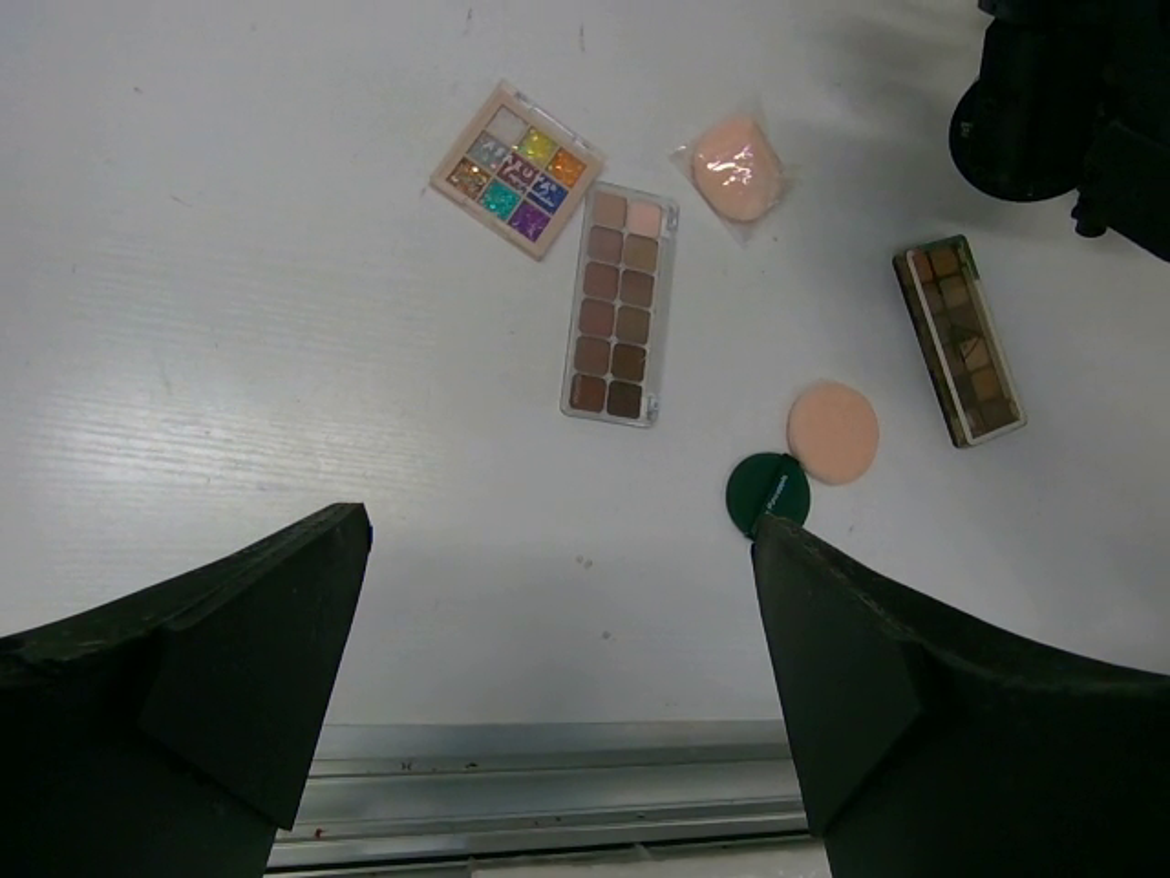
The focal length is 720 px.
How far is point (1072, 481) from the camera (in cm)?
47.3
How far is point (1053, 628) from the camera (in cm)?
45.8
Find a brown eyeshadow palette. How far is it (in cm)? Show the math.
Location: (627, 229)
Edge pixels: (607, 422), (636, 192)
Size in the image = √((636 − 607)² + (422 − 192)²) = 232 px
Physical size ≈ 13.4 cm
Distance from the camera = focal length × physical size / size in the image = 720 × 13.4 / 232 = 41.6 cm
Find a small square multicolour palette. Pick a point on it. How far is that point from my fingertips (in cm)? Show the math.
Where the fingertips would meet: pixel (555, 526), depth ≈ 14.9 cm
Small square multicolour palette: pixel (518, 169), depth ≈ 38.9 cm
Forward = object depth − fingertip depth = 38.9 − 14.9 = 24.0 cm
Right of the fingertips ≈ -3.0 cm
Down from the fingertips ≈ -16.7 cm
Straight-line distance = √(forward² + right² + down²) = √(24.0² + (-3.0)² + (-16.7)²) = 29.4 cm
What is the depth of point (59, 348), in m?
0.321
